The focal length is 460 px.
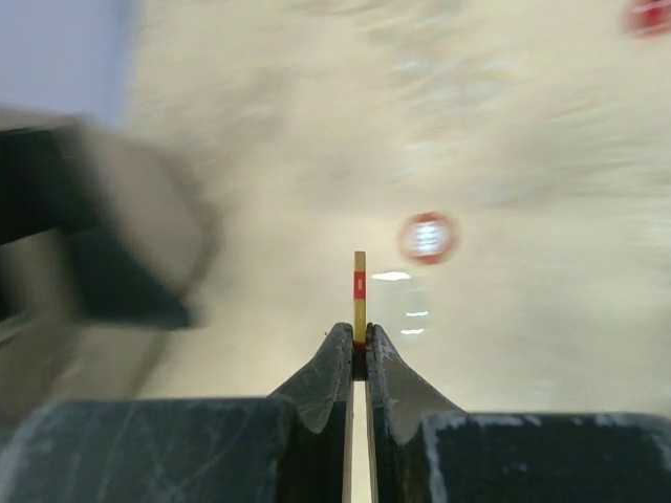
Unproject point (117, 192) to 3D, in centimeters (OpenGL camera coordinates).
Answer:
(-22.2, 6.1, -48.2)

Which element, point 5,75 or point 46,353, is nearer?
point 46,353

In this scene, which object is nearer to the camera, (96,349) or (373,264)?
(373,264)

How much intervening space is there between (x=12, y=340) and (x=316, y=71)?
1.245 feet

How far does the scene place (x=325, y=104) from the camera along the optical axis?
1.322 feet

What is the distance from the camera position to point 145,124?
0.611 m

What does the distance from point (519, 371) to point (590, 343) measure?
4.7 cm

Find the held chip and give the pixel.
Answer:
(359, 286)

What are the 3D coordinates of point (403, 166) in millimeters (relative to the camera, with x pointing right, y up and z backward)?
(52, 65, -347)

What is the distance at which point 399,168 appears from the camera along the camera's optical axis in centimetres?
34.8

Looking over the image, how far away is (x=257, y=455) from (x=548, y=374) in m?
0.281

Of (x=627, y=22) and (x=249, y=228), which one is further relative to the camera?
(x=249, y=228)

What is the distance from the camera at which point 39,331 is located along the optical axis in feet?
1.536

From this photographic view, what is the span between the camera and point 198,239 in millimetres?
518

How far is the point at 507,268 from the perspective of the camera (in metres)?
0.289

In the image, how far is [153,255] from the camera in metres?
0.489

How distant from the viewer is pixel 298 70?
1.404ft

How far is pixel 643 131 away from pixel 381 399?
24.8 cm
